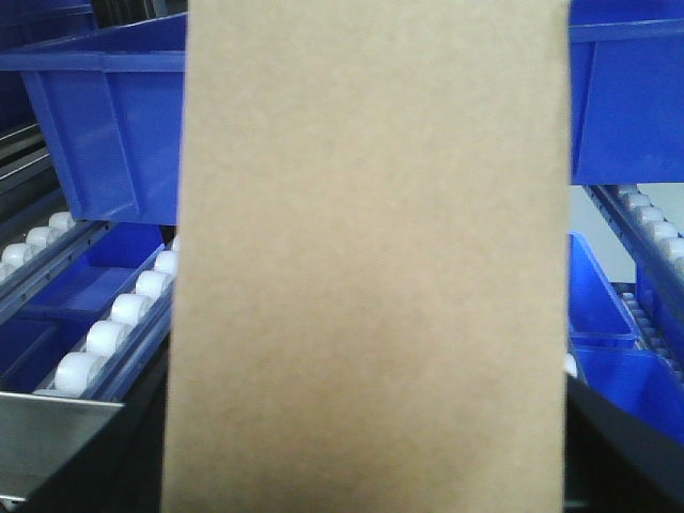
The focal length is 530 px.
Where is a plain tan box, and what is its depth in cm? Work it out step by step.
Pixel: (369, 258)
Edges: (180, 252), (566, 260)
Size in the image = √((566 − 180)² + (260 − 252)²) = 386 px
Real size ≈ 5.4 cm
Distance = focal length × real size / size in the image = 530 × 5.4 / 386 = 7.4 cm
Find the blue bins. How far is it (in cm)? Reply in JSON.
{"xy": [108, 128], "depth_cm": 49.4}
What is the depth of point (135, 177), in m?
0.52
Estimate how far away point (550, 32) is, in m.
0.07
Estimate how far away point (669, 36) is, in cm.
47.3
